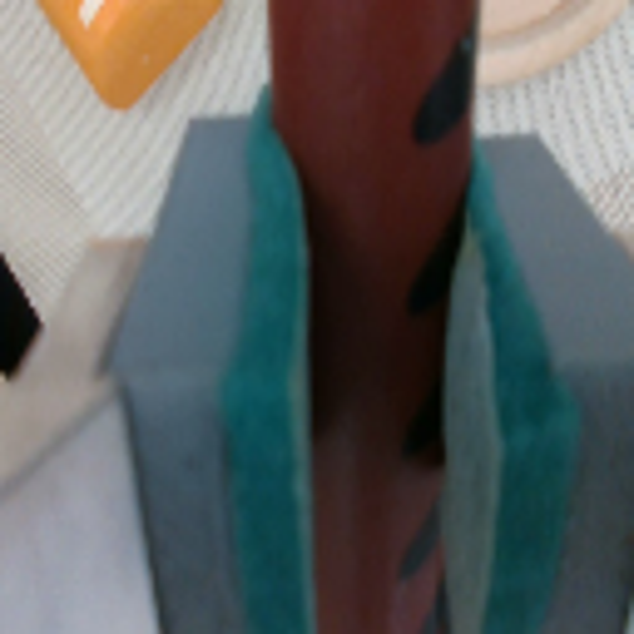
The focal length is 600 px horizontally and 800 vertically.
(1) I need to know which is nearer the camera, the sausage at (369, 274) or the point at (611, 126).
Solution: The sausage at (369, 274)
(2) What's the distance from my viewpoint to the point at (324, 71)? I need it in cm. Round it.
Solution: 7 cm
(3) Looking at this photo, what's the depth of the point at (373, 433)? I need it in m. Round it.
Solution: 0.08 m
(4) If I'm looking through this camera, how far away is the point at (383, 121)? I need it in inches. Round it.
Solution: 3 in
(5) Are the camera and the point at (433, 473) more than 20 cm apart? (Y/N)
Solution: N
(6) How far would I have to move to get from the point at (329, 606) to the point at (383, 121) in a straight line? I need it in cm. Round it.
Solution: 6 cm
